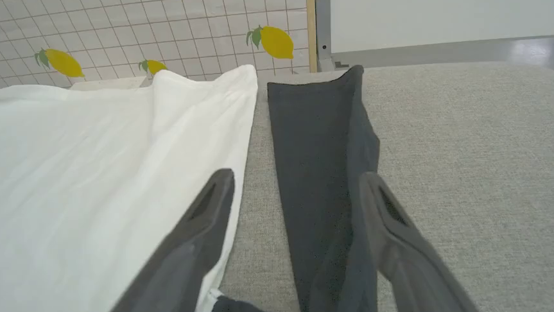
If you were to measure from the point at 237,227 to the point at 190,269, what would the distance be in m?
0.13

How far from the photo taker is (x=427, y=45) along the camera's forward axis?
1.00m

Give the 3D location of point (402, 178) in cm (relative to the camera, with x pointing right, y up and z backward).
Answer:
(8.7, -1.6, -21.6)

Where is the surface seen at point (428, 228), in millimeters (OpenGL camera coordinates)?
(89, -43, -185)

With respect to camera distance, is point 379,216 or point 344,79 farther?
point 344,79

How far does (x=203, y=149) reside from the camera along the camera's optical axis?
262mm

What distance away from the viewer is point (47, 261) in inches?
7.67

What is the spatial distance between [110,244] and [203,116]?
0.467 feet

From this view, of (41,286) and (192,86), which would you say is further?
(192,86)

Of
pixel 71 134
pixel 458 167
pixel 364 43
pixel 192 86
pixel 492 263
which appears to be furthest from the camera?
pixel 364 43

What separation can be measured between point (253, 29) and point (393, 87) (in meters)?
0.58

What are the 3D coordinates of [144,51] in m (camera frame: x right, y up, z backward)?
(-0.357, 0.283, -0.853)

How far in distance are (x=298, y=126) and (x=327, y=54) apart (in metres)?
0.80

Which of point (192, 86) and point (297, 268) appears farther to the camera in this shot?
point (192, 86)

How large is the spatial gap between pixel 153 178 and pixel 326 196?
13.0 centimetres

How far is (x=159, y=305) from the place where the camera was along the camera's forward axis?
63 millimetres

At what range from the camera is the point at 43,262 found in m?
0.19

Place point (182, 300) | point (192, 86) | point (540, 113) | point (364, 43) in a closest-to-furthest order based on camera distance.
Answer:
1. point (182, 300)
2. point (540, 113)
3. point (192, 86)
4. point (364, 43)

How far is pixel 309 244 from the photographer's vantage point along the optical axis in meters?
0.18

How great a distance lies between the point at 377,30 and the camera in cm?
96.3

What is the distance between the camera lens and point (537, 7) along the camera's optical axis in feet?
2.93

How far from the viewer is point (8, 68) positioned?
2.962 ft

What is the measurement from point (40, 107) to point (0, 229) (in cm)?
19.5
